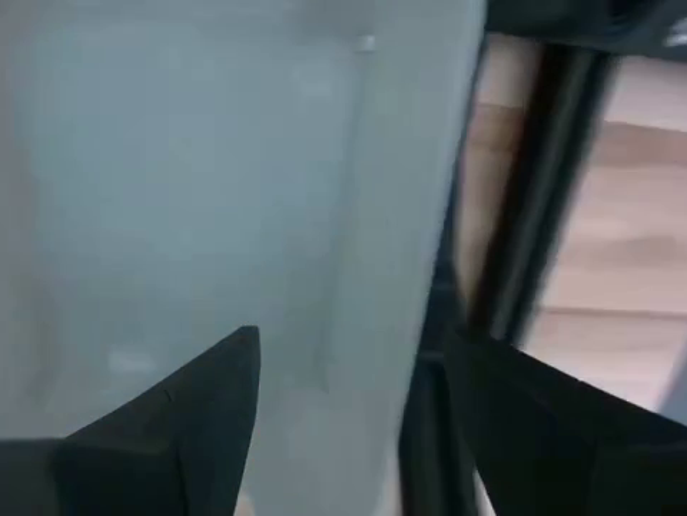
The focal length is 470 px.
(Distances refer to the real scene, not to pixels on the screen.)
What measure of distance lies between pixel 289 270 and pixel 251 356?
0.376 feet

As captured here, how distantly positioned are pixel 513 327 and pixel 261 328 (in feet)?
0.398

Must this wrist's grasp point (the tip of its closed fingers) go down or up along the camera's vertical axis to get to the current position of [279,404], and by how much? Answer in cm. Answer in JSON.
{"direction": "down", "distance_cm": 5.5}

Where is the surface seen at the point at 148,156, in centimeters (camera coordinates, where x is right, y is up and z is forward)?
(-7.6, 3.9, 17.5)

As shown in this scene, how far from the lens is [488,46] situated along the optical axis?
0.185 meters

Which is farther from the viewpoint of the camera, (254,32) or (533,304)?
(533,304)

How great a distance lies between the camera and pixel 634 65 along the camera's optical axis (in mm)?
203

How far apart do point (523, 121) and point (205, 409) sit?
18.3 cm

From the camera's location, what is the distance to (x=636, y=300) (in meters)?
0.256

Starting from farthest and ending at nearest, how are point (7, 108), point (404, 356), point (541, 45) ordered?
point (404, 356) > point (541, 45) > point (7, 108)

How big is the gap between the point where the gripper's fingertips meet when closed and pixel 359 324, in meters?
0.113

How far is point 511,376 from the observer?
80 millimetres

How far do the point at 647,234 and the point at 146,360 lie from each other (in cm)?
25.0

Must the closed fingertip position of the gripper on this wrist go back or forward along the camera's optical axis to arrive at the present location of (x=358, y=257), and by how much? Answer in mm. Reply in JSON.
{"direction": "forward", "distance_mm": 101}

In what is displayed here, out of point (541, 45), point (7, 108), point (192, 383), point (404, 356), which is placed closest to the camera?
point (192, 383)

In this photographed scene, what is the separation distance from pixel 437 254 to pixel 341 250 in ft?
0.136

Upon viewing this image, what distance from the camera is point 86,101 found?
0.162 m

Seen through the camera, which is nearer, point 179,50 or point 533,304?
point 179,50

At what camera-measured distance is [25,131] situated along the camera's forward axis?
161 millimetres

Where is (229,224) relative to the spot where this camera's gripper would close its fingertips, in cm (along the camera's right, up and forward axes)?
(-5.0, 3.3, 8.3)

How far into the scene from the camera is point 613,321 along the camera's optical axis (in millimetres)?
259

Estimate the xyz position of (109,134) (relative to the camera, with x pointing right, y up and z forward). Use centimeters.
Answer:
(-8.8, 4.7, 16.8)

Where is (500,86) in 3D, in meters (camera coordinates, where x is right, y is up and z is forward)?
(0.063, 0.069, 0.194)

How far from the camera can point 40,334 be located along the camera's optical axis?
0.192 metres

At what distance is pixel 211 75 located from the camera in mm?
169

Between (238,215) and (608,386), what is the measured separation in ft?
0.767

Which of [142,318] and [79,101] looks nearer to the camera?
[79,101]
